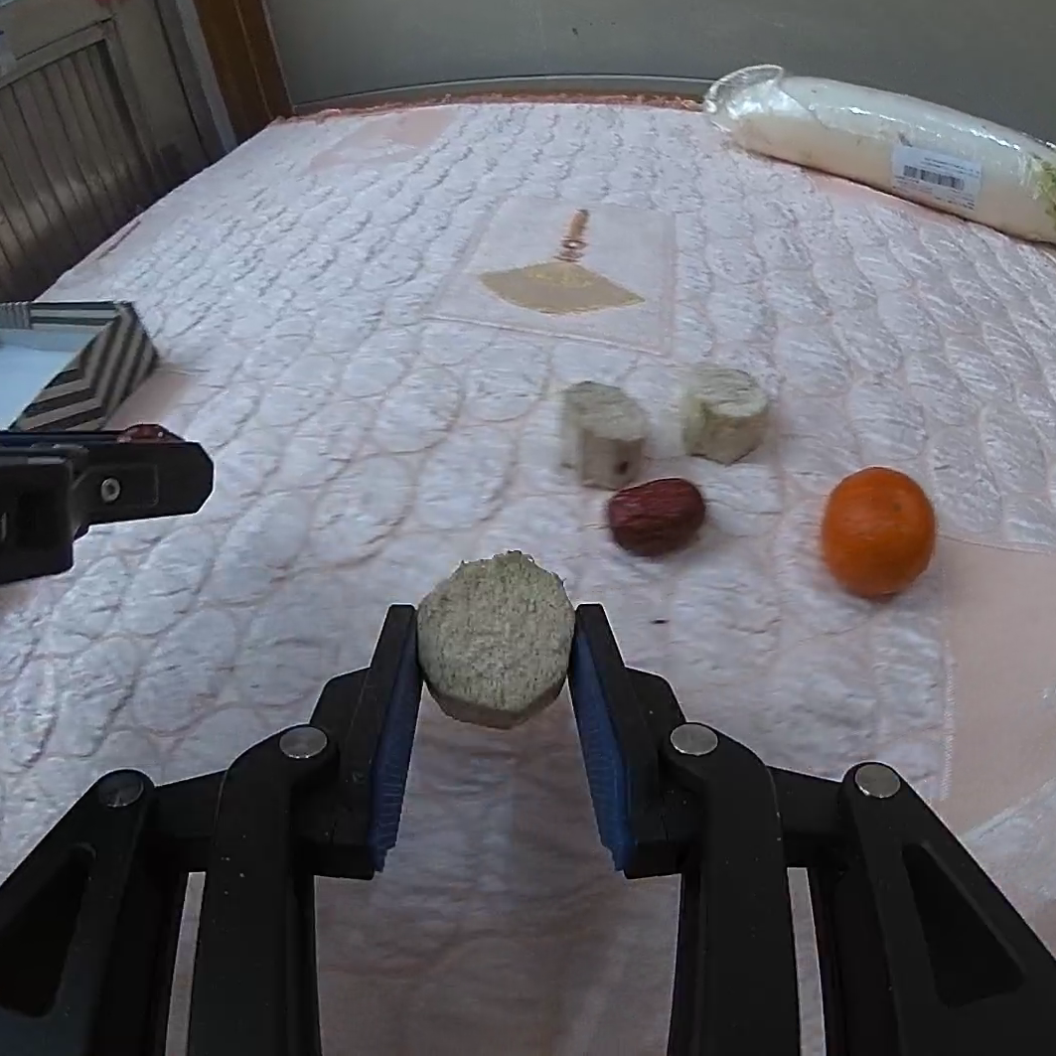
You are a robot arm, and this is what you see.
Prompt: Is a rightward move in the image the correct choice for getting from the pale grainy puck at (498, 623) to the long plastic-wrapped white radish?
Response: yes

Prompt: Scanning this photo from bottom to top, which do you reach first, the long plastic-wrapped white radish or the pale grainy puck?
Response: the pale grainy puck

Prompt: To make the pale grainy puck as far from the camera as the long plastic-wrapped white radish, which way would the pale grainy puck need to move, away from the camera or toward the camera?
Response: away from the camera

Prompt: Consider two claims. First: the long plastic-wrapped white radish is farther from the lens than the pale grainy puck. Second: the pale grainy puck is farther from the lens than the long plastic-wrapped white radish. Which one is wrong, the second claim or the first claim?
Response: the second claim

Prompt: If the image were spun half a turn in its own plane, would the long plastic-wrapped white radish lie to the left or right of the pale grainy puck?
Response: left

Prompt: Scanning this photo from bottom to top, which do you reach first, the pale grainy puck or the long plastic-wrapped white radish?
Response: the pale grainy puck

